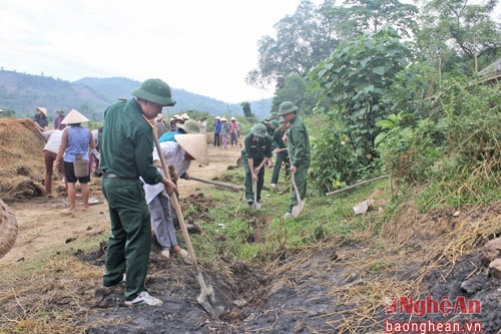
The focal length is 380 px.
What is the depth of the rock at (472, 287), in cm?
267.8
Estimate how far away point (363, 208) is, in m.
5.482
